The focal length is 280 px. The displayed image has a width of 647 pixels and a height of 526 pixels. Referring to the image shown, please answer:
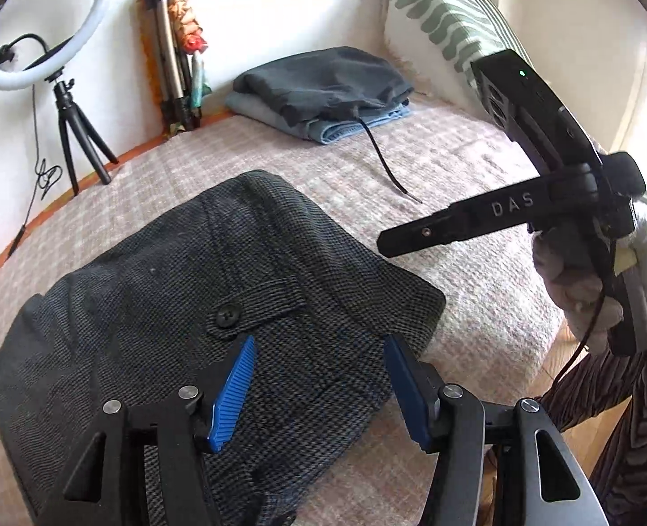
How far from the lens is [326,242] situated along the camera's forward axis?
184mm

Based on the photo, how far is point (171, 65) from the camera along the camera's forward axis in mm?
311

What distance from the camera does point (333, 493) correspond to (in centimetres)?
11.3

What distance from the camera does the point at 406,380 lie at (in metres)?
0.08

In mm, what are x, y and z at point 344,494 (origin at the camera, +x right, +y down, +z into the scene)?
(12, 127, 112)

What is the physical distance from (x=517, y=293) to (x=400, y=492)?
176 mm

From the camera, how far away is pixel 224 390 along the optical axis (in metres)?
0.07

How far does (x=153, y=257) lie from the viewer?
19.2cm

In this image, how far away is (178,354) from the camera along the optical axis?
0.479 feet

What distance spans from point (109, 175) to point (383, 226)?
42.8 centimetres

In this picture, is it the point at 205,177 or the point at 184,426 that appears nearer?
the point at 184,426

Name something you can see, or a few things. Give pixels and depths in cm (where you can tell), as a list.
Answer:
- checked pinkish bedspread (460, 157): 33.2 cm
- white glove (595, 273)
- folded pants (219, 309): 16.1 cm
- ring light (35, 45)
- black drawstring (383, 161): 30.4 cm
- green-patterned pillow (443, 18)

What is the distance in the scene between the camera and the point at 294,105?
0.31 meters

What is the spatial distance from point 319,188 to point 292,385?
20.4 centimetres

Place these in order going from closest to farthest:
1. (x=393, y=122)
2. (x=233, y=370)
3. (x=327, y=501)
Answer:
(x=233, y=370) < (x=327, y=501) < (x=393, y=122)

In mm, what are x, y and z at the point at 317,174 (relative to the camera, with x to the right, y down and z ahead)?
(-6, -98, 296)

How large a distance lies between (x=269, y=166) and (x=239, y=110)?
22.5cm

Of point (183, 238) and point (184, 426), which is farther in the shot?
point (183, 238)
